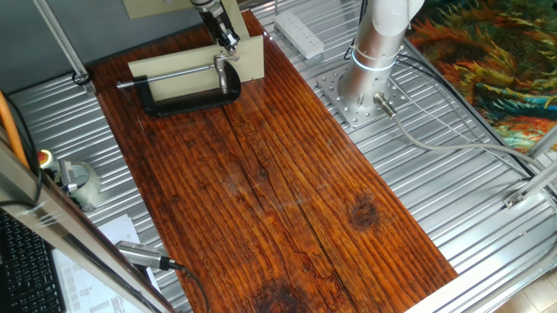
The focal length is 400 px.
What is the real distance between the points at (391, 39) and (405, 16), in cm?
7.8
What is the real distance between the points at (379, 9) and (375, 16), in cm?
3.1
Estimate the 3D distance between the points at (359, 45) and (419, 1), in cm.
20.3
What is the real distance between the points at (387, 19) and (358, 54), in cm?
16.1
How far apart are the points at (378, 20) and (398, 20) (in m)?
0.05
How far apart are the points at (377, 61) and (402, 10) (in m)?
0.17
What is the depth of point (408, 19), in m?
0.96
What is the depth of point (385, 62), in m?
1.08
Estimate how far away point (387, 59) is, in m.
1.08
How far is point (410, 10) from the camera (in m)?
0.93
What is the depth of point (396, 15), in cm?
93.8
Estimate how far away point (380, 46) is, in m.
1.03
